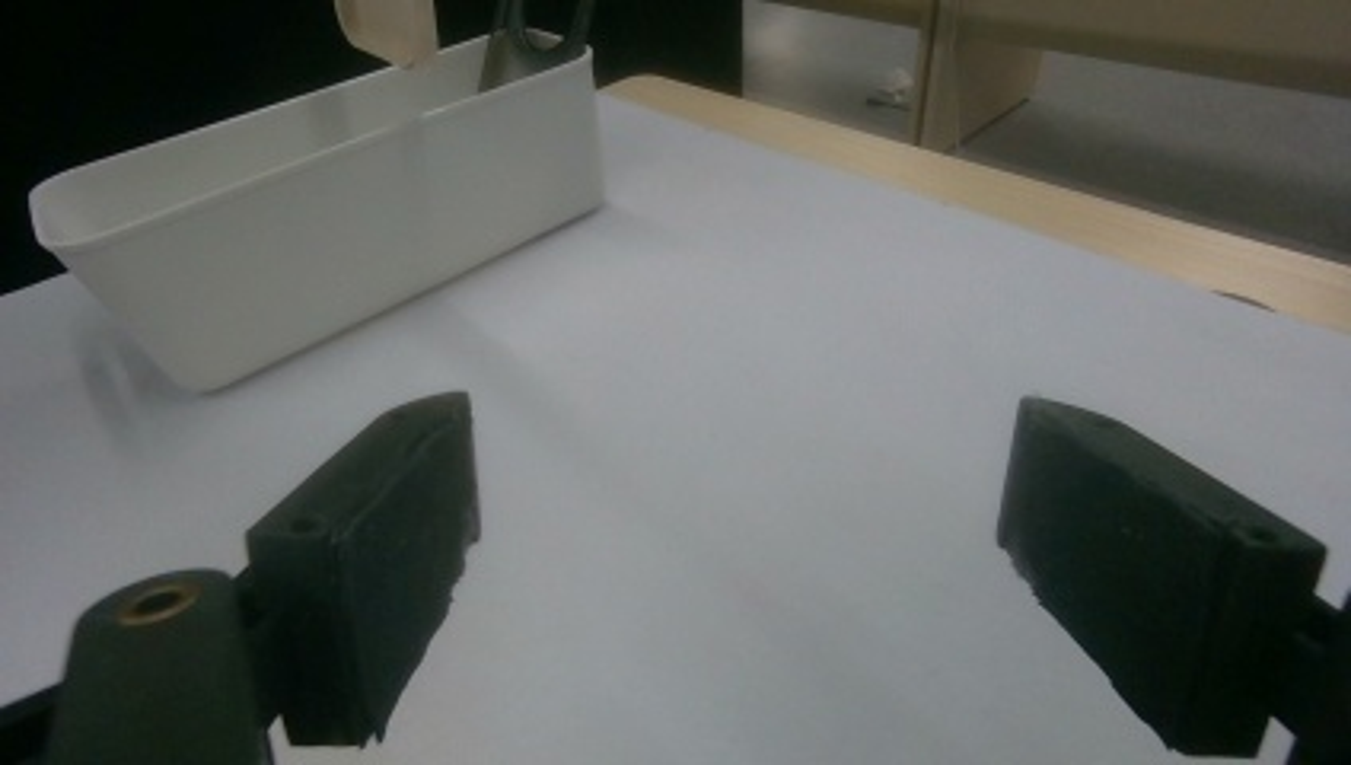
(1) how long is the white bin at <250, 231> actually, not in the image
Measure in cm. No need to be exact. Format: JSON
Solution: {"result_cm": 25}
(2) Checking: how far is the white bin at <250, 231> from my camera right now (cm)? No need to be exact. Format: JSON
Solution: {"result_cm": 32}
